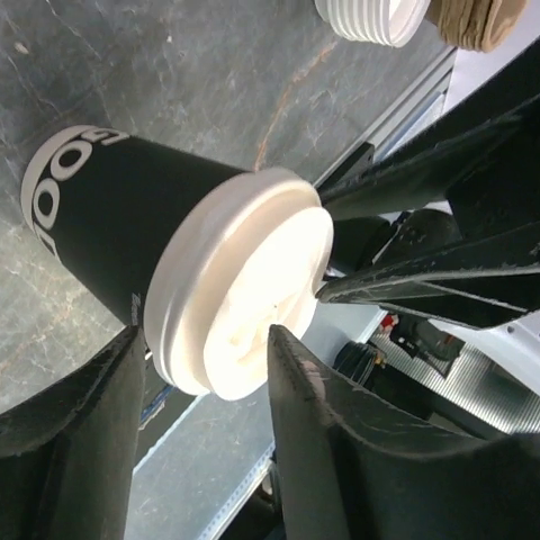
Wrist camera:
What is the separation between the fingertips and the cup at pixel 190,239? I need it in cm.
2.9
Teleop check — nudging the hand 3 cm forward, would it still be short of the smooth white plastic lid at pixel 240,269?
No.
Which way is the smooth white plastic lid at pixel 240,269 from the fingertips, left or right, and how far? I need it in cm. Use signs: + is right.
+1.1
